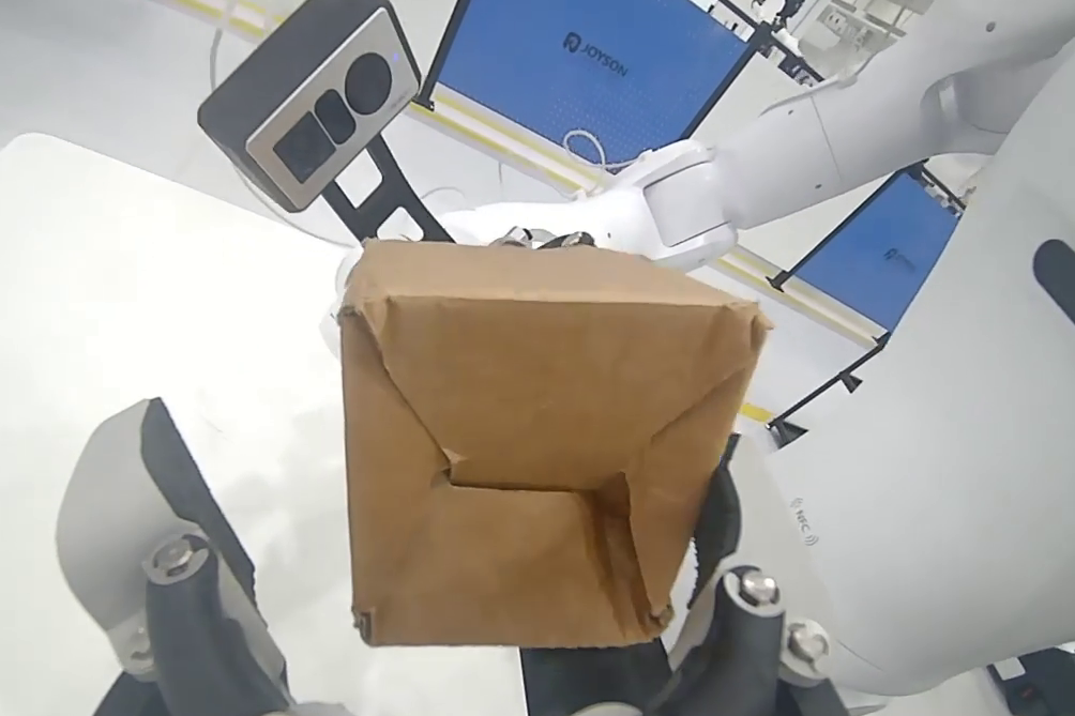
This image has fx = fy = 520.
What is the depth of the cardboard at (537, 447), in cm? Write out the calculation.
Physical span: about 7.8 cm
Opposite edges: (345, 442), (722, 453)
Apparent span = sqrt((722 - 345)^2 + (453 - 442)^2) = 377 px
Depth = focal length * physical span / apparent span = 520 * 7.8 / 377 = 10.8 cm
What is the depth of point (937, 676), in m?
0.359
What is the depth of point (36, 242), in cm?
47.8
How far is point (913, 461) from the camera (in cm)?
32.0
